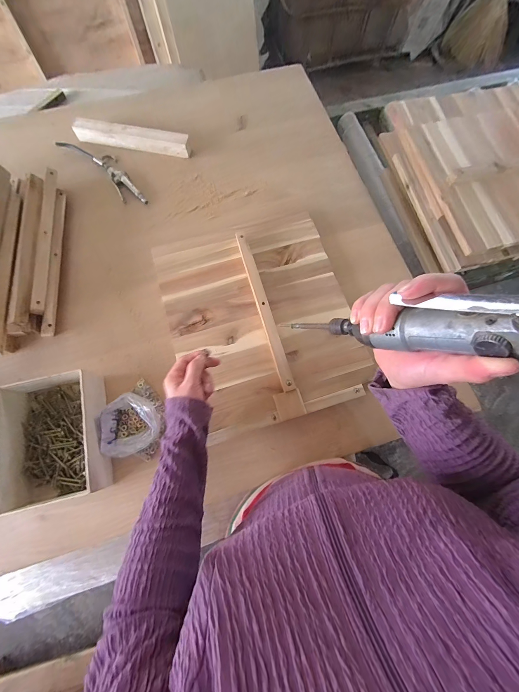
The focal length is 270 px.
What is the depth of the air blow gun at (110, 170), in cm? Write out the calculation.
Edges: (72, 144), (145, 204)
Actual span ≈ 22.4 cm
Span in pixels = √((145 - 72)² + (204 - 144)²) = 94 px
Distance = focal length · actual span / span in pixels = 270 · 22.4 / 94 = 64.3 cm
